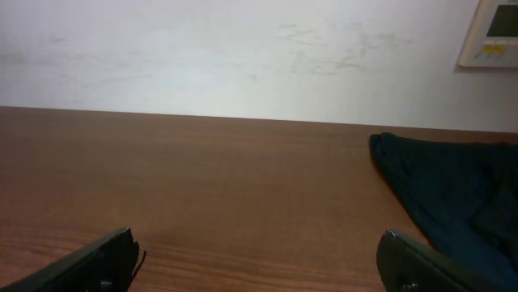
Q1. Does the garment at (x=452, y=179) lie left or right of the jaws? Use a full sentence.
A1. Relative to my fingers, the garment is on my right.

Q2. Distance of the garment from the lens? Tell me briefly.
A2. The camera is separated from the garment by 15.7 inches.

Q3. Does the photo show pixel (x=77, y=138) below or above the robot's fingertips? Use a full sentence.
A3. Pixel (x=77, y=138) appears above the robot's fingertips in the photo.

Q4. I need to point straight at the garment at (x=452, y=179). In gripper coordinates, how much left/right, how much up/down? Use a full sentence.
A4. Move the gripper 11.7 inches to the right and 5.6 inches down.

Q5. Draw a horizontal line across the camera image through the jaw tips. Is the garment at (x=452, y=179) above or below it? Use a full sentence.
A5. The garment at (x=452, y=179) appears above the jaw tips in the camera image.

